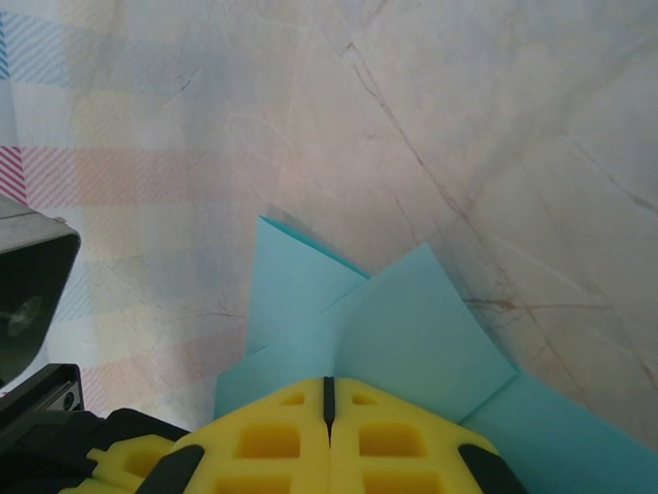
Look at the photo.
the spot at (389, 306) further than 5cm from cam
Yes
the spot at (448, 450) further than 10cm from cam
No
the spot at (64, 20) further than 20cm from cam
Yes
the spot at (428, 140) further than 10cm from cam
No
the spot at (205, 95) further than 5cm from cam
Yes
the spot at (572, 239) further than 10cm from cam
No
